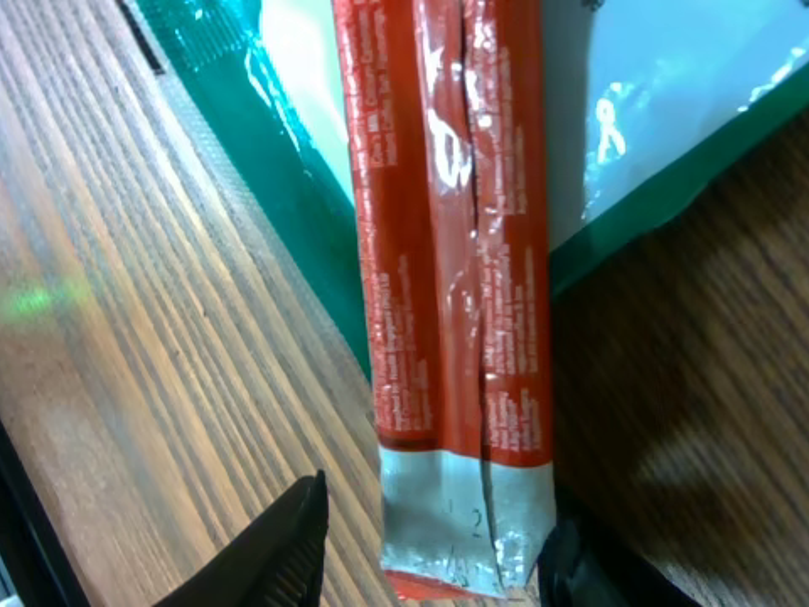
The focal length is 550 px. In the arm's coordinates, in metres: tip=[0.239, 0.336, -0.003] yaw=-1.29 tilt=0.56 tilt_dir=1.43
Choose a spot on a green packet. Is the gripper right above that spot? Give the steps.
Green packet: pixel (683, 75)
Spot straight below the gripper: (431, 503)
Error right in the image ≈ 0.035 m
Error up in the image ≈ 0.066 m
Image right, in the arm's axes = (cos(yaw), sin(yaw)) = (cos(-1.29), sin(-1.29)) = (0.277, -0.961)
Image up, in the arm's axes = (-sin(yaw), cos(yaw)) = (0.961, 0.277)
Move = error right · image right + error up · image up = 0.035 · (0.277, -0.961) + 0.066 · (0.961, 0.277) = (0.073, -0.015) m
New position = tip + move = (0.239, 0.336) + (0.073, -0.015) = (0.312, 0.321) m
Distance to move = √(0.073² + (-0.015)²) = 0.075 m
Lined up (within 0.02 m)? 0.075 ≥ 0.02, so no
